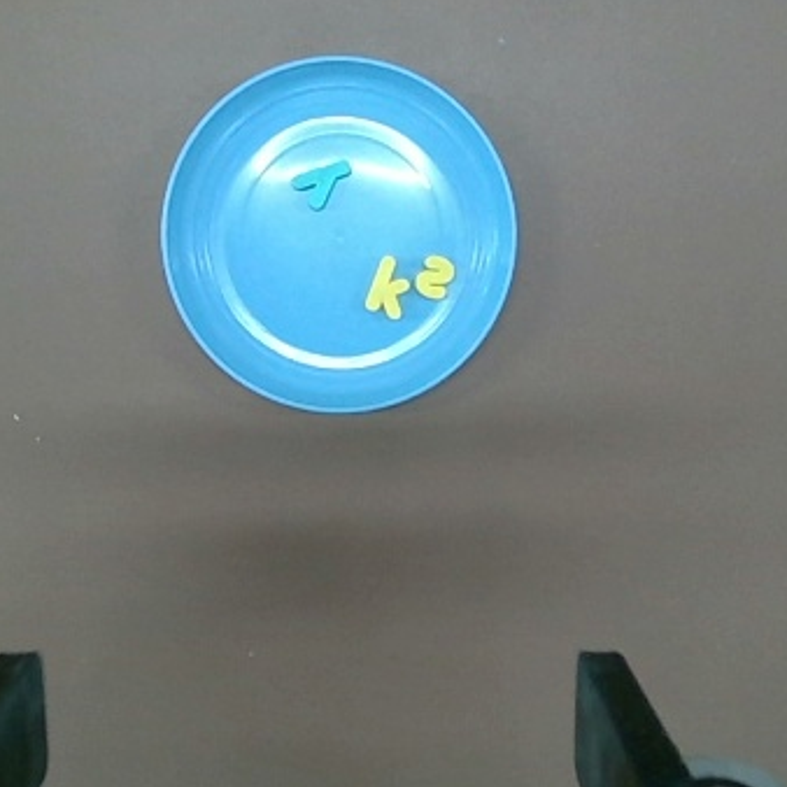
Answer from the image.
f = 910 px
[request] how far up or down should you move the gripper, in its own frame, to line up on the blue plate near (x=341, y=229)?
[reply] 3.5in up.
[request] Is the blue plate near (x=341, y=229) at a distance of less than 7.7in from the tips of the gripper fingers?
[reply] No.
